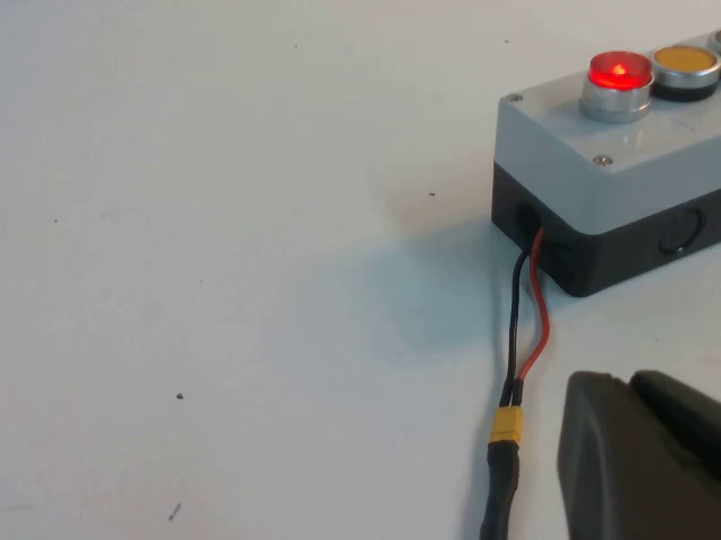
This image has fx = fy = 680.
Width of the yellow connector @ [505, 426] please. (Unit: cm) Around 1 cm.
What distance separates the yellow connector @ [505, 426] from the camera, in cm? Around 24 cm.
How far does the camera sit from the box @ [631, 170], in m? Around 0.25 m.
